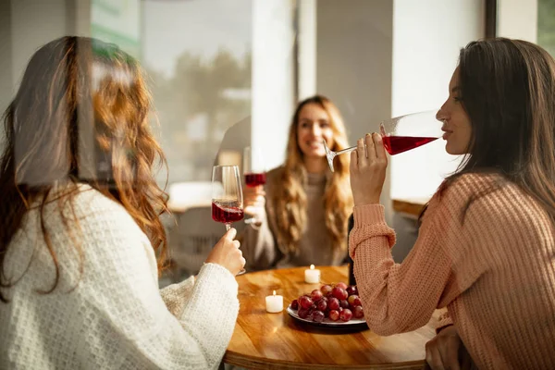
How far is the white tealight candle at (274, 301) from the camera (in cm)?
124.8
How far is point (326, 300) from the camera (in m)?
1.15
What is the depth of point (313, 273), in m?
1.52
